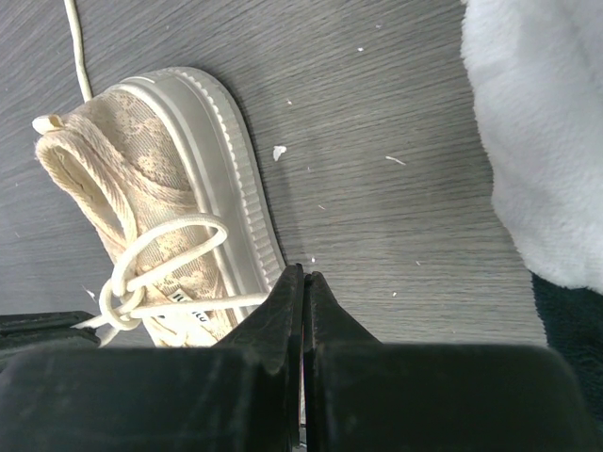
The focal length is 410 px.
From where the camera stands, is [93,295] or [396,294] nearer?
[396,294]

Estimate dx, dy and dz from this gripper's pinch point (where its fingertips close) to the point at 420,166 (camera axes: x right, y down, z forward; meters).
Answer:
(0.052, -0.046, 0.031)

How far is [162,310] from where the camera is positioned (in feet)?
0.66

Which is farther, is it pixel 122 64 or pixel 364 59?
pixel 122 64

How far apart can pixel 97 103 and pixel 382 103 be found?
0.424 feet

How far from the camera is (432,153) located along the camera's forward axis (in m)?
0.18

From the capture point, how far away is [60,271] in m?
0.41

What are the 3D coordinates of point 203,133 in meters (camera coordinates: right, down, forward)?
(-0.047, -0.045, 0.201)

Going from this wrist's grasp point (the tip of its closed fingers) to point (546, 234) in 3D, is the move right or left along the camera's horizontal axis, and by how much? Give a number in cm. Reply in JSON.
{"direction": "right", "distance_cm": 5.4}

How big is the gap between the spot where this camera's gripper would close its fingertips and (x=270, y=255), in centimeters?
8.6

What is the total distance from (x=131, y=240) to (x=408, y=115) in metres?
0.14

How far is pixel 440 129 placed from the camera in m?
0.17

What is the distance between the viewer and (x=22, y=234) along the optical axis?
1.412ft

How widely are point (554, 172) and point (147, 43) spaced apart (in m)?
0.24

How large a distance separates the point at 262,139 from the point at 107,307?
11.5 centimetres

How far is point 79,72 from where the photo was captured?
0.28m

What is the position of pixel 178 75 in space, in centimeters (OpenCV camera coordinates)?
(-6.2, -7.6, 20.8)

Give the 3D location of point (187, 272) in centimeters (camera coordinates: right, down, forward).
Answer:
(-5.6, 2.3, 20.1)

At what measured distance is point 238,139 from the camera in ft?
0.70

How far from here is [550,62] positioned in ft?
0.24

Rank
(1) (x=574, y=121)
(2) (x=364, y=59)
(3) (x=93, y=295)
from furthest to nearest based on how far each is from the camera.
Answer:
(3) (x=93, y=295) → (2) (x=364, y=59) → (1) (x=574, y=121)

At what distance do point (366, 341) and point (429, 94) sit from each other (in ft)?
0.40

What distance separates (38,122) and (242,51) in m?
0.10

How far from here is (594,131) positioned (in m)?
0.07

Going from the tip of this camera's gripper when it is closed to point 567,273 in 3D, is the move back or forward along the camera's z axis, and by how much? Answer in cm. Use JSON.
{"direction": "back", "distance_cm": 5.8}

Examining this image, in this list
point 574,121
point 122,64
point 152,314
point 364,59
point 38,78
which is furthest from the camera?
point 38,78

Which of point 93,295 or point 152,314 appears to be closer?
point 152,314
